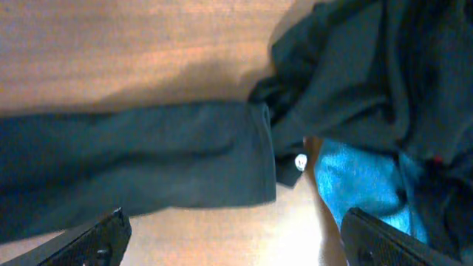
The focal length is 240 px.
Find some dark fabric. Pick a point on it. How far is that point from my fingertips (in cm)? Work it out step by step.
Where the fingertips would meet: at (233, 220), depth ≈ 9.5 cm
Dark fabric: at (143, 159), depth ≈ 28.5 cm
Ahead = object depth − fingertip depth = 28.5 − 9.5 = 19.0 cm
Right of the fingertips ≈ -10.7 cm
Down from the fingertips ≈ -0.2 cm
Total distance = √(ahead² + right² + down²) = √(19.0² + (-10.7)² + (-0.2)²) = 21.8 cm
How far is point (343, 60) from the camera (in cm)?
24.6
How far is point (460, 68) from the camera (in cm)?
19.2
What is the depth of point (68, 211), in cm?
29.6
